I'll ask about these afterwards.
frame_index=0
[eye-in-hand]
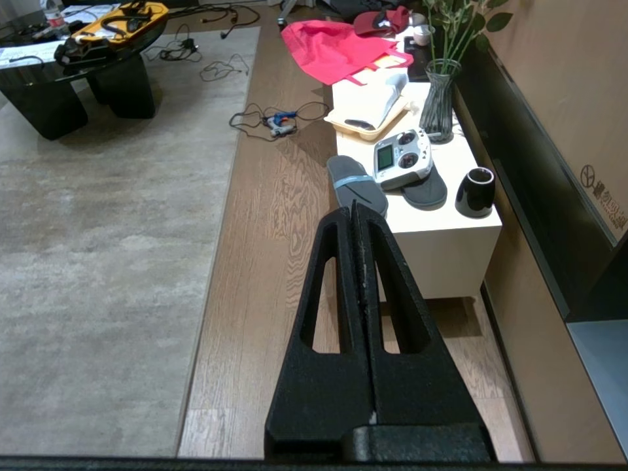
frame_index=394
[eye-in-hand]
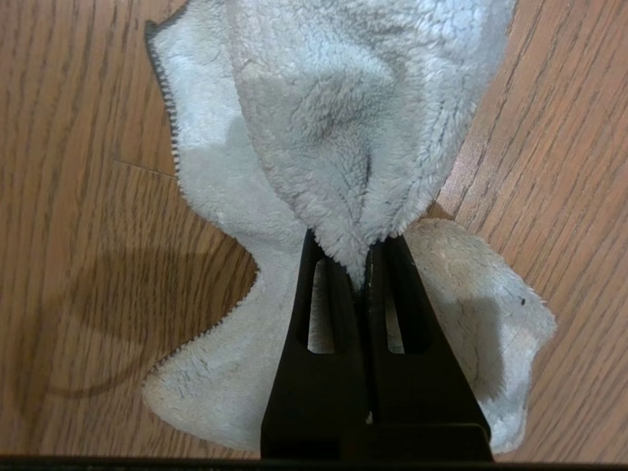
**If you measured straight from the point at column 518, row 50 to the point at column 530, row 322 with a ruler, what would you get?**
0.12 meters

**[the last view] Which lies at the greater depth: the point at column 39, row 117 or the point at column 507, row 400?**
The point at column 39, row 117

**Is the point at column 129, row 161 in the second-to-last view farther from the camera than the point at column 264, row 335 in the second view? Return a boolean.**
True

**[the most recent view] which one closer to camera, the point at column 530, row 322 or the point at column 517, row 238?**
The point at column 530, row 322

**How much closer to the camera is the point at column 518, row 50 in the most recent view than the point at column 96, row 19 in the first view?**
1.82 meters

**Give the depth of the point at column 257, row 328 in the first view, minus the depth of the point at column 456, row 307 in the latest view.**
1.19 meters

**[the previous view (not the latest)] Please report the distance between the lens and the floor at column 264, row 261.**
1.51 meters

